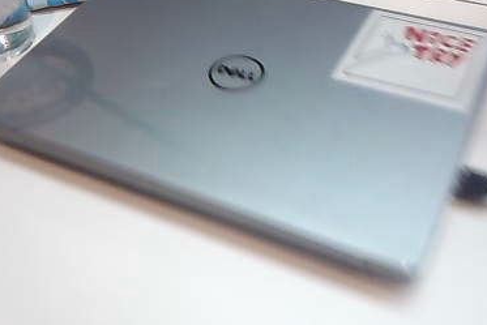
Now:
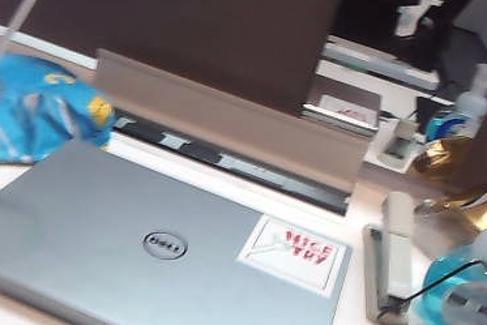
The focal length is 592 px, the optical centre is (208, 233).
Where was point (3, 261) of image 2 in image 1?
[42, 122]
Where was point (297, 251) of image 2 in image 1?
[420, 52]
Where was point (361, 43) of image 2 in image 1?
out of view
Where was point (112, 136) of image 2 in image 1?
out of view
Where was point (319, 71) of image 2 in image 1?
out of view
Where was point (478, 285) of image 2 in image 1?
out of view
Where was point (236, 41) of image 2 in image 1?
out of view
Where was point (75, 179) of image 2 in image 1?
[130, 9]
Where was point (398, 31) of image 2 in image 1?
out of view
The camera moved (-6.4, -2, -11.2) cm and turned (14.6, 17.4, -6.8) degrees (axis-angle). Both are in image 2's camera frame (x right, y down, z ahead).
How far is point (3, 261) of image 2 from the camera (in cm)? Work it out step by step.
Match in image 1: (42, 122)
Lens distortion: small
With the camera's turn undone = (42, 122) rotated by (-14.6, -17.4, 6.8) degrees = (-164, 237)
Shift in x = -164 - 3 = -167 px
Pixels from centre = -164 - 208 = -372 px
Depth = (focal length × move right - pixels from centre × move ahead) / shift = (592 × (-6.4) - (-372) × (-11.2)) / (-167) = (-3788.8 - 4166.4) / (-167) = -7955.2 / (-167) = 47.6 cm
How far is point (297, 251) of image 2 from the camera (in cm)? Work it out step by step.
Match in image 1: (420, 52)
Lens distortion: small
With the camera's turn undone = (420, 52) rotated by (-14.6, -17.4, 6.8) degrees = (236, 228)
Shift in x = 236 - 297 = -61 px
Pixels from centre = 236 - 208 = 28 px
Depth = (focal length × move right - pixels from centre × move ahead) / shift = (592 × (-6.4) - 28 × (-11.2)) / (-61) = (-3788.8 - (-313.6)) / (-61) = -3475.2 / (-61) = 57.0 cm
